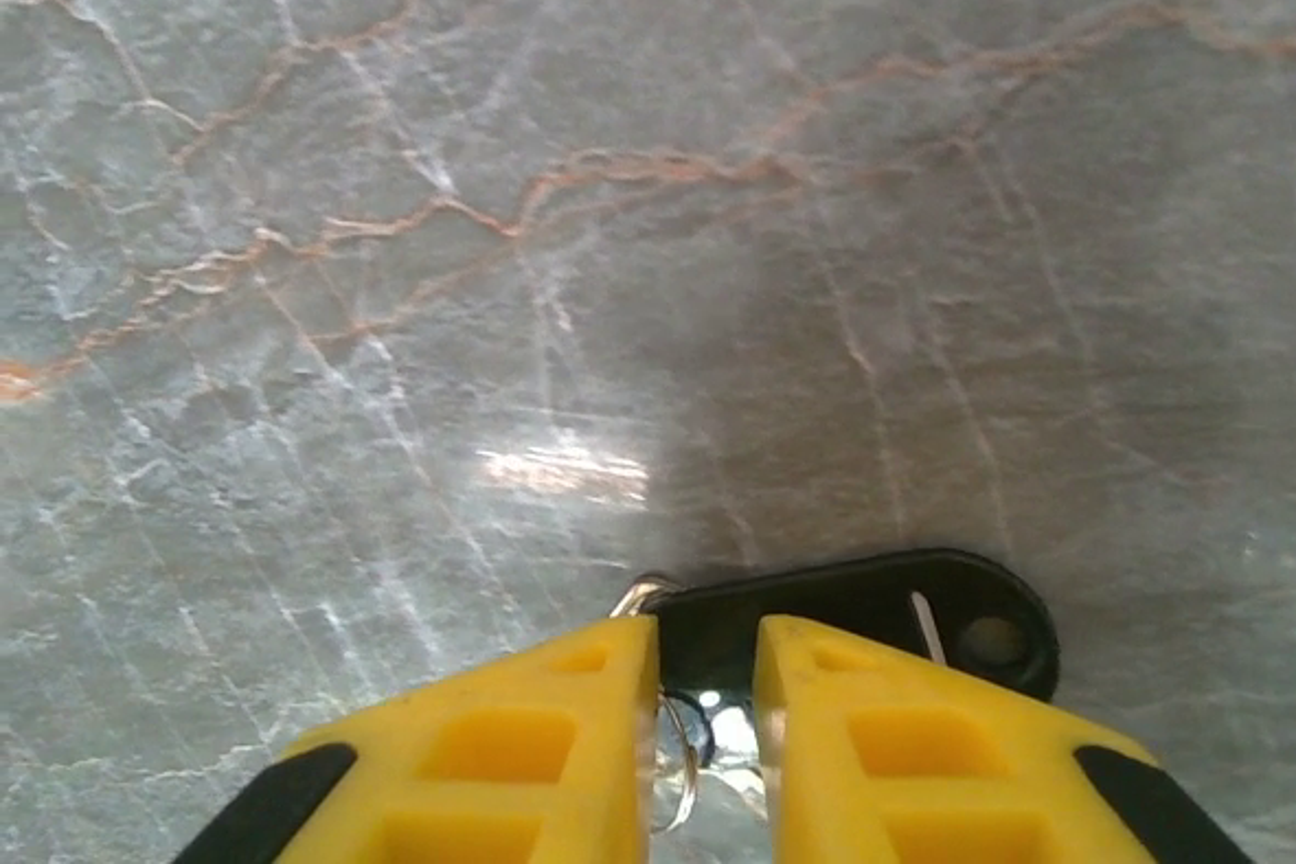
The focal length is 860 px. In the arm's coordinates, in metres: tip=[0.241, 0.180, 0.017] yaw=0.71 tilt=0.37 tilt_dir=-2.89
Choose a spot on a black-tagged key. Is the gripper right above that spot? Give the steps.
Black-tagged key: pixel (878, 612)
Where the gripper would land: (719, 642)
Error right in the image ≈ 0.018 m
Error up in the image ≈ 0.007 m
Image right, in the arm's axes = (cos(yaw), sin(yaw)) = (cos(0.71), sin(0.71)) = (0.758, 0.652)
Image up, in the arm's axes = (-sin(yaw), cos(yaw)) = (-0.652, 0.758)
Move = error right * image right + error up * image up = 0.018 * (0.758, 0.652) + 0.007 * (-0.652, 0.758) = (0.009, 0.017) m
Target = tip + move = (0.241, 0.180) + (0.009, 0.017) = (0.250, 0.197) m
Length of the move = sqrt(0.009^2 + 0.017^2) = 0.019 m
Lined up (within 0.02 m)? 0.019 < 0.02, so yes
